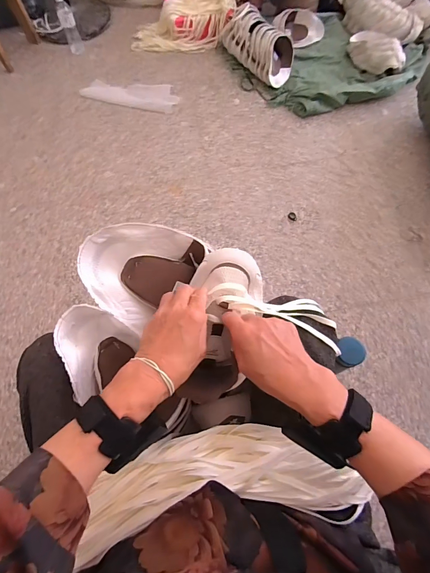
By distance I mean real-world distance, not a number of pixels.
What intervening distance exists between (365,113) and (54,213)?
1278 millimetres

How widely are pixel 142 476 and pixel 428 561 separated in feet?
0.98

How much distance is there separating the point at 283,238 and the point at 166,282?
666mm

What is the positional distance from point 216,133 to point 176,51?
51.2cm

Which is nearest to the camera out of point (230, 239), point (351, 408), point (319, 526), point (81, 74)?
point (351, 408)

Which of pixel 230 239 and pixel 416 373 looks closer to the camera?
pixel 416 373

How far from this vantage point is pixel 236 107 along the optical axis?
4.246ft

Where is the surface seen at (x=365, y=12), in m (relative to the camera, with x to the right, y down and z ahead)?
(0.656, -1.194, 1.360)

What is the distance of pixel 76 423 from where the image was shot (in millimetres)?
282

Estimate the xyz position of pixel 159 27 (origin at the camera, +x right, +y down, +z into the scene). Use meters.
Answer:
(-0.261, -1.208, 1.458)

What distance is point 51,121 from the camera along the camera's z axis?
3.967 ft

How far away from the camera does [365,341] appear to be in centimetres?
91.0

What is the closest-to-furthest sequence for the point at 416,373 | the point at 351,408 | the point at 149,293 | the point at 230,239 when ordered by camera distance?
the point at 351,408, the point at 149,293, the point at 416,373, the point at 230,239

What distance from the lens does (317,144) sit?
1194mm

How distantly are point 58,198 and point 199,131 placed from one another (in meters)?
0.59

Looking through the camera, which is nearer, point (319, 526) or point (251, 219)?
point (319, 526)

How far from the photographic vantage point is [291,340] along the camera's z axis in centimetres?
34.6

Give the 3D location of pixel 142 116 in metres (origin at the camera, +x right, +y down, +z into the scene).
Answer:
(-0.290, -0.681, 1.253)

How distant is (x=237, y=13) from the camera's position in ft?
4.44

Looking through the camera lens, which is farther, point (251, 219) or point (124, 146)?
point (124, 146)

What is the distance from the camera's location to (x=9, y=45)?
1.40 metres

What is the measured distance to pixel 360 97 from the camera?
4.118 ft

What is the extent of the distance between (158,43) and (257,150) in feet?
2.54
